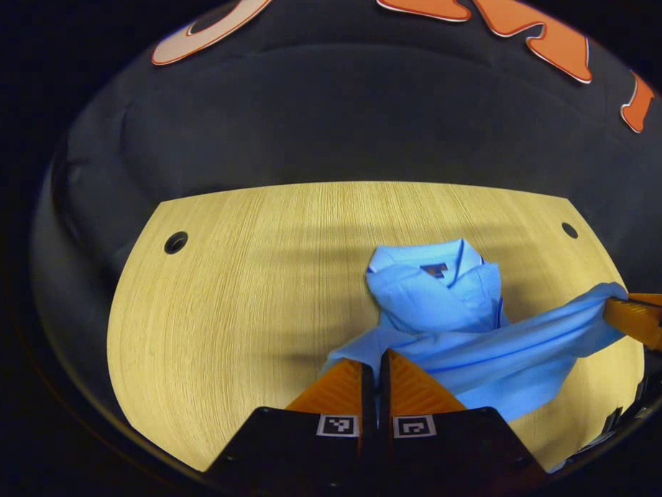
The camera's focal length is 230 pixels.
Q: distance from camera to the surface at (421, 110)? Report lengths in cm.
A: About 28.8 cm.
Q: The surface at (338, 407) from the surface at (518, 130), distance? Report lengths in cm.
A: About 52.6 cm.
Q: Farther one, the surface at (520, 138) or the surface at (298, 421)?
A: The surface at (520, 138).
Q: What distance separates the surface at (518, 130) from the camera? Report lengths in cm.
A: About 27.5 cm.
Q: In the actual world, the surface at (313, 106) is how far from the surface at (520, 138)? Report lengths in cm.
A: About 39.4 cm.
Q: Need depth of the surface at (402, 415) from the camera. Report lengths in cm.
A: About 7.1 cm.
Q: Find the depth of the surface at (338, 407). Report lengths in cm.
A: About 8.2 cm.
Q: How far back from the lens is the surface at (313, 106)? Report lengths in cm.
A: About 29.0 cm.
